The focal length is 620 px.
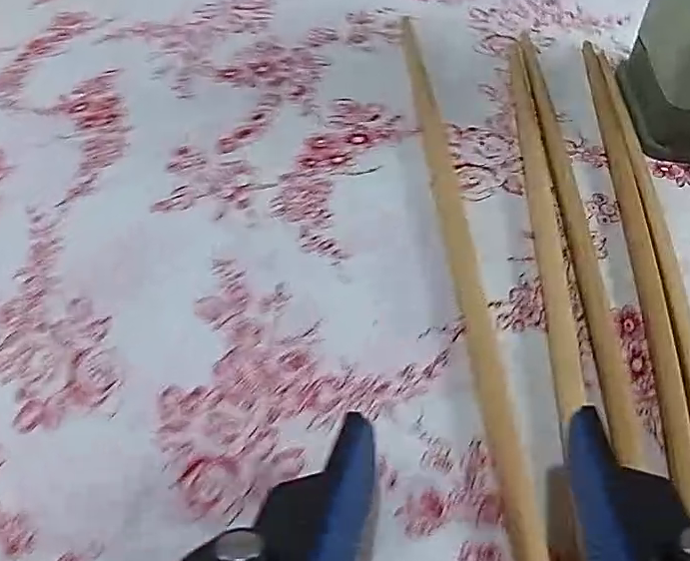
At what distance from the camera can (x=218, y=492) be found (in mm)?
135

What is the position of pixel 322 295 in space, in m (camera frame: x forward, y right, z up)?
(0.164, -0.006, -0.004)

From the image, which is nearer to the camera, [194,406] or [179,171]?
[194,406]

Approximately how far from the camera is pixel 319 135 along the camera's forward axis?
199 mm

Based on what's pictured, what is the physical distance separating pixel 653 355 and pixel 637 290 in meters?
0.02

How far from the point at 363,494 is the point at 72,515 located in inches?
2.90

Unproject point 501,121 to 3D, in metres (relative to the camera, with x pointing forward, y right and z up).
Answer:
(0.204, 0.053, 0.056)

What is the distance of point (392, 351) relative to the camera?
0.15m

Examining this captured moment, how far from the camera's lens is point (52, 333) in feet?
0.52

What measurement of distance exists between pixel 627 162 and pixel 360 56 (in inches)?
4.14

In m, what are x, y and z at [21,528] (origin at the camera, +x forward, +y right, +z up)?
(0.128, -0.083, -0.059)

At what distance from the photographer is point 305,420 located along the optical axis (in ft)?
0.47

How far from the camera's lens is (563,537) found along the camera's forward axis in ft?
0.42

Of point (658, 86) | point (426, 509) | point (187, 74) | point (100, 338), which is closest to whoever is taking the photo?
point (426, 509)

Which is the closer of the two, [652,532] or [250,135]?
[652,532]

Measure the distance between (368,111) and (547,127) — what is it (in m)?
0.06

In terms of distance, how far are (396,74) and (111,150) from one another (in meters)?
0.10

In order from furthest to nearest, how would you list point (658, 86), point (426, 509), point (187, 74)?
point (187, 74)
point (658, 86)
point (426, 509)

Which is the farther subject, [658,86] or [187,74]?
[187,74]

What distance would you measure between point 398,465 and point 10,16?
274mm

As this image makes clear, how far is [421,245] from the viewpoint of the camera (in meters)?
0.17

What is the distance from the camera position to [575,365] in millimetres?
147

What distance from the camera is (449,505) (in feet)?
0.43
